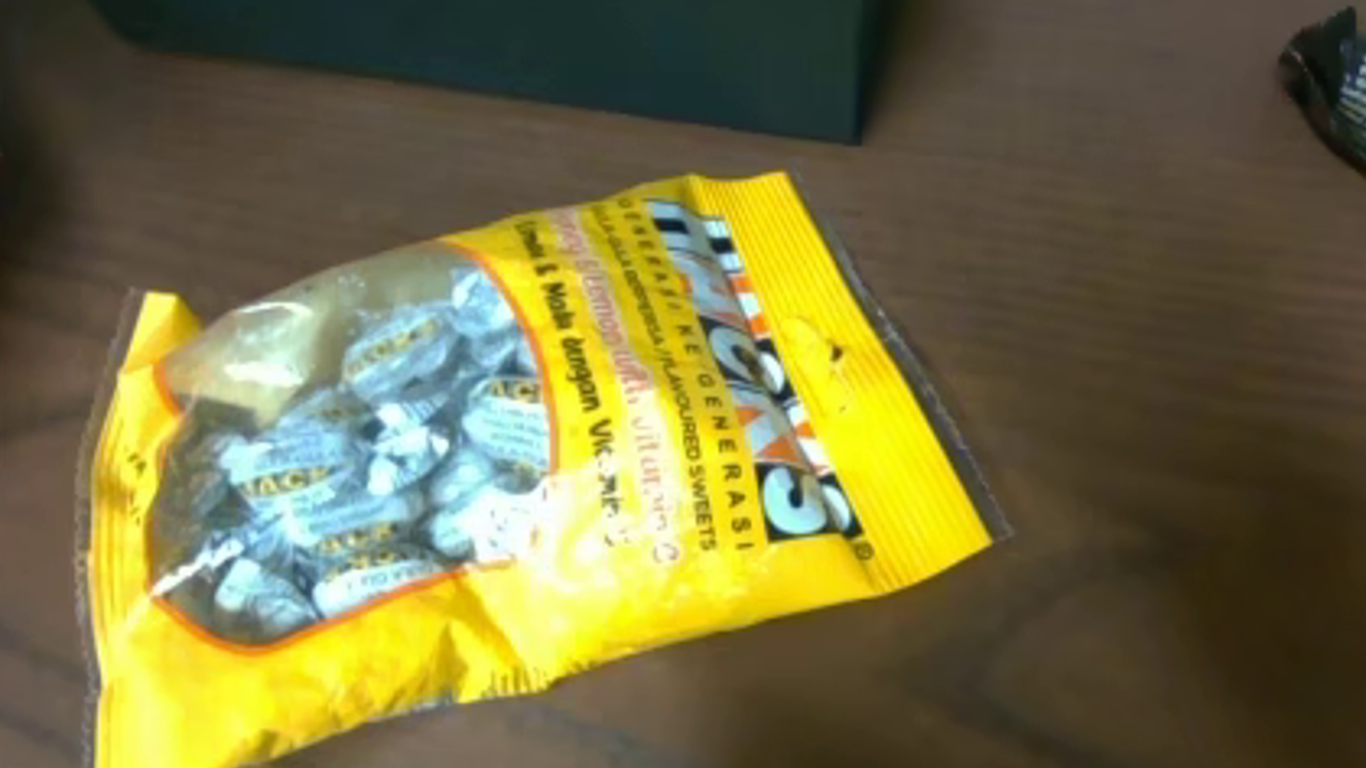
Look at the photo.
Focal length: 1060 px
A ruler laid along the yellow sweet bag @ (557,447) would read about 16 cm.
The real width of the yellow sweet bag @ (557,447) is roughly 9 cm.
